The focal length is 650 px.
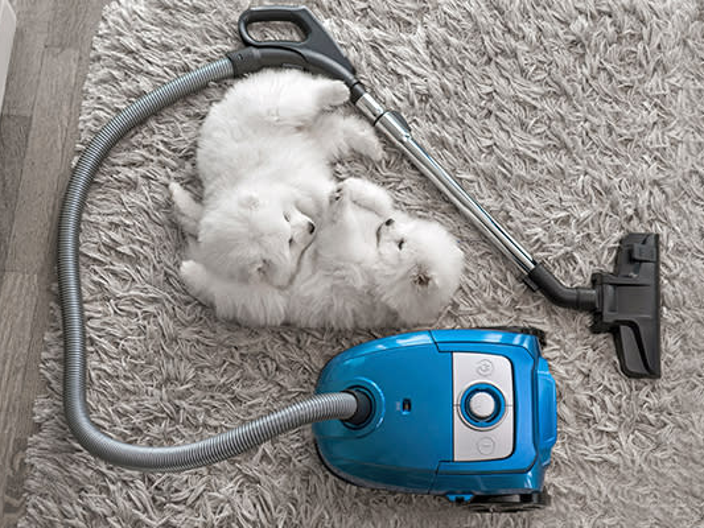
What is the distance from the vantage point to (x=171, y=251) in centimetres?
152

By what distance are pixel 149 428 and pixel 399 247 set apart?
0.69 metres

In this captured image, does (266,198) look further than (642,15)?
No

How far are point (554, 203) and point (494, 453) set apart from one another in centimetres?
67

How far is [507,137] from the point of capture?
161cm

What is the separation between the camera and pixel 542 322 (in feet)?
5.05

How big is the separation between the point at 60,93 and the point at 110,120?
0.18 meters

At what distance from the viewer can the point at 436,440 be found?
119 cm

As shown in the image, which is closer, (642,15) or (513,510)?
(513,510)

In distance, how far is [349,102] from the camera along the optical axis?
1.58m

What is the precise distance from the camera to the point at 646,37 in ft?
5.45

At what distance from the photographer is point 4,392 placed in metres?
1.47

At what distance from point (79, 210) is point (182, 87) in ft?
1.22

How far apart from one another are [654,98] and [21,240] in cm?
158

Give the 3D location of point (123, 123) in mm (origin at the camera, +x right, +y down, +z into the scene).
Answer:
(-529, -326, 1503)

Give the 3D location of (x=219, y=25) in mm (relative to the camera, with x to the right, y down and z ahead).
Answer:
(-327, -589, 1609)

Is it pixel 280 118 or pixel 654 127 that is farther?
pixel 654 127

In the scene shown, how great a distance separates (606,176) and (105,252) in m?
1.22

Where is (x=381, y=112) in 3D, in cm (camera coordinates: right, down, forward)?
(7, -35, 153)

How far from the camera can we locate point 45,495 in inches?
56.1

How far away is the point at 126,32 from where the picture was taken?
1590mm
